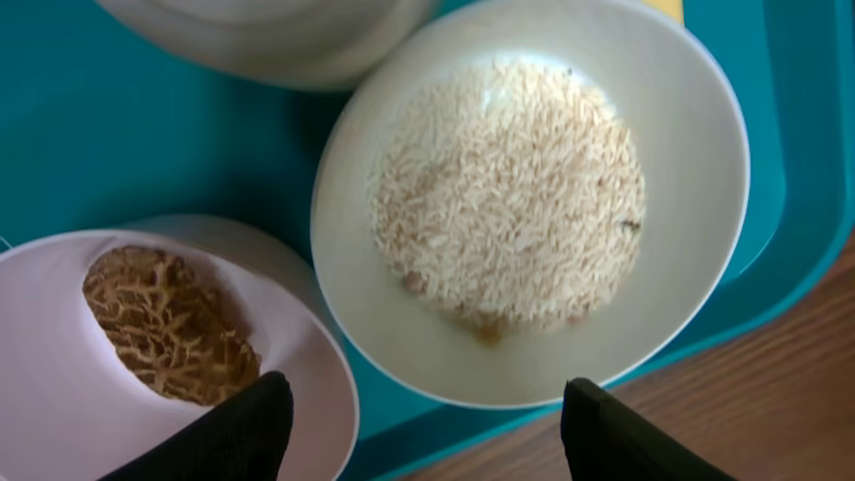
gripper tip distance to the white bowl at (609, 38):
3.9 inches
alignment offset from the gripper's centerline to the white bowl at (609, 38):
1.8 inches right; 2.8 inches up
